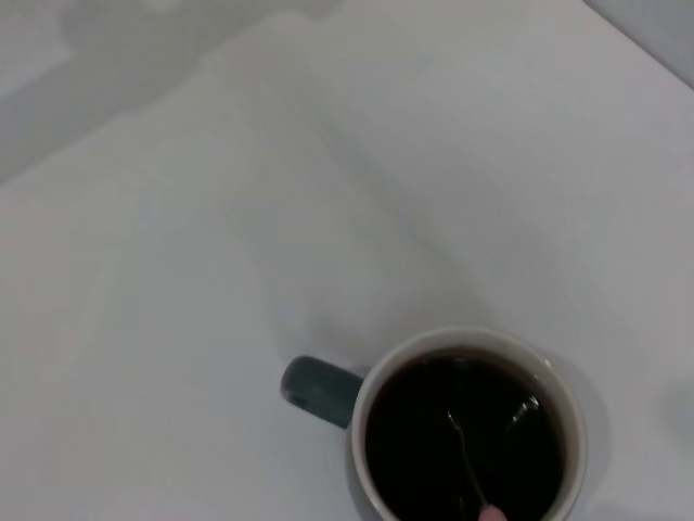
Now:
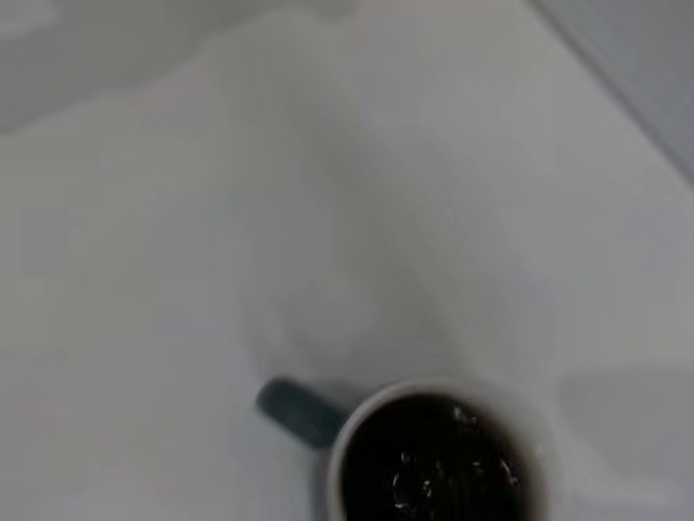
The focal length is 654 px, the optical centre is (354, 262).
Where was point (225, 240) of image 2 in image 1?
[248, 231]
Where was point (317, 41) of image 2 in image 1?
[319, 35]
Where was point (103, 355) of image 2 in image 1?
[143, 352]
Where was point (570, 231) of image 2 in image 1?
[593, 179]
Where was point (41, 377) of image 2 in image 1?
[88, 378]
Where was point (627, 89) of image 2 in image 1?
[634, 31]
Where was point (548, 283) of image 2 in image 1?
[575, 233]
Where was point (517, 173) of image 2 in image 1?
[531, 129]
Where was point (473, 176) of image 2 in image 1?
[486, 139]
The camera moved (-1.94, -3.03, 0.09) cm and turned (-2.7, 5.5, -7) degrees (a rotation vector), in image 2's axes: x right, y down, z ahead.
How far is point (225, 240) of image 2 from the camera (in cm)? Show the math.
In image 1: (248, 231)
Lens distortion: small
Without the rotation = (248, 231) rotated by (2.7, -5.5, 7) degrees = (189, 182)
Disparity in y = 182 − 240 = -58 px
Pixels from centre = 182 − 262 = -80 px
Depth = (focal length × move down − pixels from centre × move ahead) / disparity = (654 × (-3.03) − (-80) × 0.09) / (-58) = (-1981.62 − (-7.2)) / (-58) = -1974.42 / (-58) = 34.0 cm
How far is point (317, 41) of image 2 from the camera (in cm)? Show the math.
In image 1: (319, 35)
Lens distortion: small
Without the rotation = (319, 35) rotated by (2.7, -5.5, 7) degrees = (285, -9)
Disparity in y = -9 − 41 = -50 px
Pixels from centre = -9 − 262 = -271 px
Depth = (focal length × move down − pixels from centre × move ahead) / disparity = (654 × (-3.03) − (-271) × 0.09) / (-50) = (-1981.62 − (-24.39)) / (-50) = -1957.23 / (-50) = 39.1 cm
